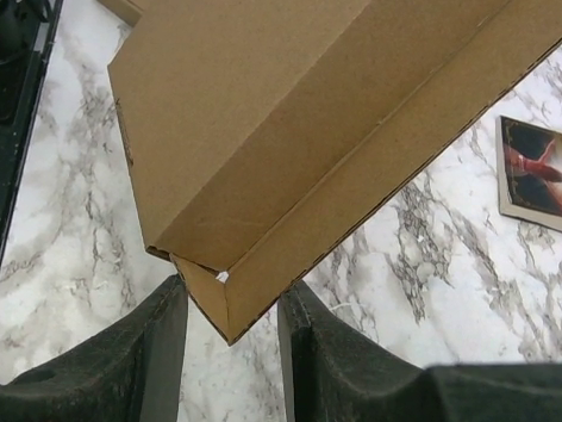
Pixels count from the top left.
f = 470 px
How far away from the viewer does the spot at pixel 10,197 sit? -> 42.7 cm
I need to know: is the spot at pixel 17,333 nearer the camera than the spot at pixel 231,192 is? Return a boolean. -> false
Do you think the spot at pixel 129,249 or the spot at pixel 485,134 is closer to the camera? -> the spot at pixel 129,249
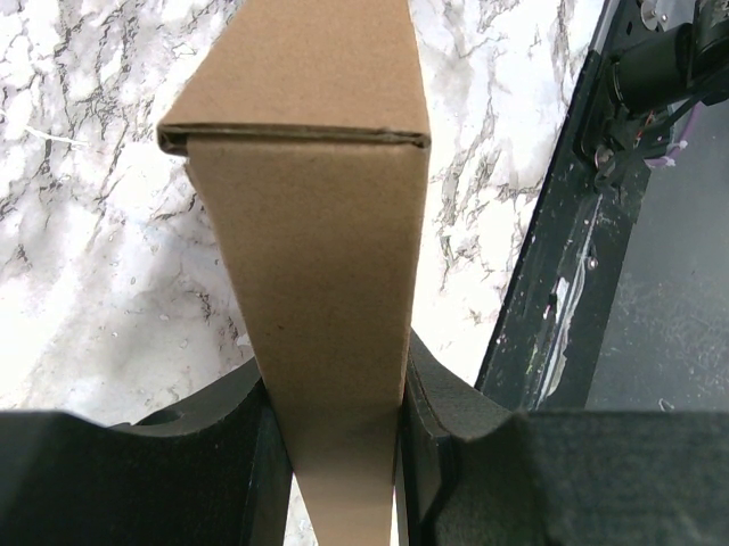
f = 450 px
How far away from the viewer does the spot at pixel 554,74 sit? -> 39.2 cm
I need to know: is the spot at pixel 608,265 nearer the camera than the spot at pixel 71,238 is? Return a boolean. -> false
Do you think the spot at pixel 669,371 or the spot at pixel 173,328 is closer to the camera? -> the spot at pixel 173,328
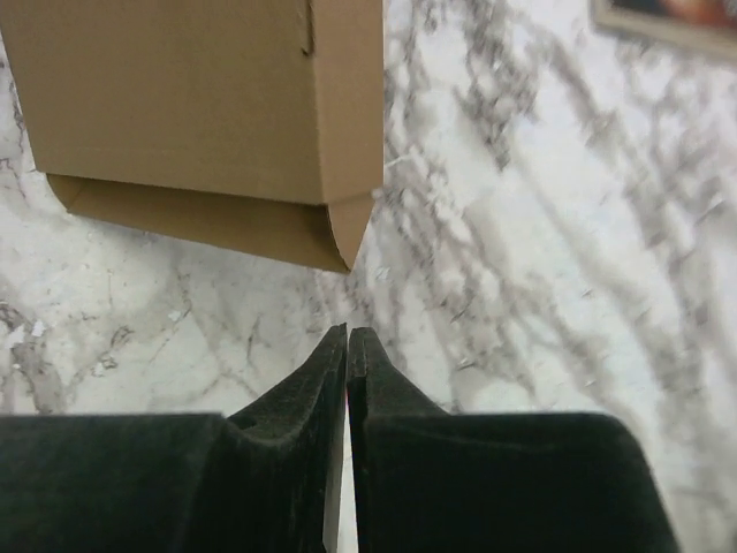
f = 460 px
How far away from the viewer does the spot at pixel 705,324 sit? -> 32.4 cm
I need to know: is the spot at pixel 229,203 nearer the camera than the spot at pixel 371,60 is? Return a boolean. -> false
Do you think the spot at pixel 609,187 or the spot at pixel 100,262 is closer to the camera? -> the spot at pixel 100,262
